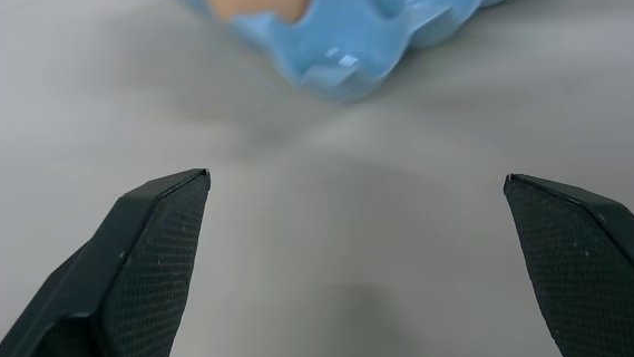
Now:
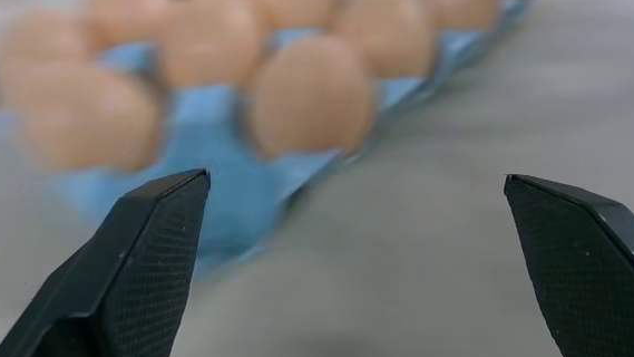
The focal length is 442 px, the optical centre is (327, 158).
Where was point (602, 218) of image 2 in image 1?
on the gripper
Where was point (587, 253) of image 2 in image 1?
on the gripper
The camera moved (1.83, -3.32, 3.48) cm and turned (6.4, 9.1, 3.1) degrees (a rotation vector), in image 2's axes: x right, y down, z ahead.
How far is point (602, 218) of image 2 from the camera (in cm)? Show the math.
Match in image 1: it moves with the camera, so can't triangulate
Depth by eye ≈ 7.0 cm
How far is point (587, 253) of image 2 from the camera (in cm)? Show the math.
Match in image 1: it moves with the camera, so can't triangulate
Depth by eye ≈ 7.2 cm
